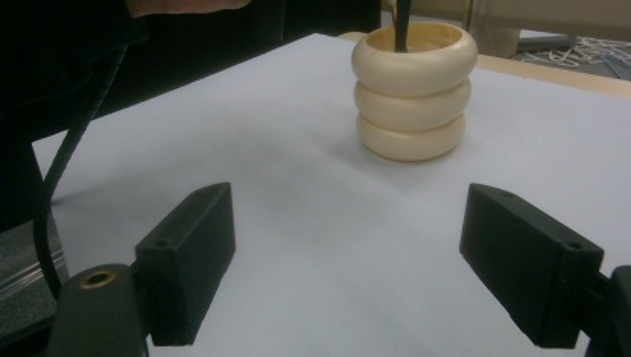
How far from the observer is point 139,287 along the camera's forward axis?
6.8 cm

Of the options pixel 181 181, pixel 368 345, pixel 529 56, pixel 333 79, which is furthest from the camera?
pixel 529 56

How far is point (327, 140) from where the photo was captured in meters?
0.350

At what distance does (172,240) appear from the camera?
0.229 feet

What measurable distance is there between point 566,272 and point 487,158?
9.79 inches

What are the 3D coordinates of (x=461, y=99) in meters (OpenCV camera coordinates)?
(0.120, -0.065, 0.271)

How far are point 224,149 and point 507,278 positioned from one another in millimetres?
320

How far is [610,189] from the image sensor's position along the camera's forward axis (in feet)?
0.807

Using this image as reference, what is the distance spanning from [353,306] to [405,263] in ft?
0.152

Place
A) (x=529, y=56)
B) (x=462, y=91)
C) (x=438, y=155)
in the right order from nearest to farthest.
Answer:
(x=462, y=91) < (x=438, y=155) < (x=529, y=56)

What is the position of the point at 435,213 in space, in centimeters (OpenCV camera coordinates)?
(9.2, 2.7, 25.2)

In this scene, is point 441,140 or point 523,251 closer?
point 523,251

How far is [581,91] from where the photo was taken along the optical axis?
1.180ft

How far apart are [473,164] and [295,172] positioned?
6.29 inches

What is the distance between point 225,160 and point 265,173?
5.5cm

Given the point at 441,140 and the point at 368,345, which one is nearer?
the point at 368,345

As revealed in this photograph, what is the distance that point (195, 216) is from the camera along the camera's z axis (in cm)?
8.0

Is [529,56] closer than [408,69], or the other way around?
[408,69]

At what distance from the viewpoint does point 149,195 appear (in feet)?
1.037

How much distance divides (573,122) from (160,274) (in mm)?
384

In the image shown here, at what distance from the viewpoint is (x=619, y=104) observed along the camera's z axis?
33.1 centimetres

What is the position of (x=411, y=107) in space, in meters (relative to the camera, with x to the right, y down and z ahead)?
(0.076, -0.057, 0.263)

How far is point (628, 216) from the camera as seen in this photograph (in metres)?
0.225
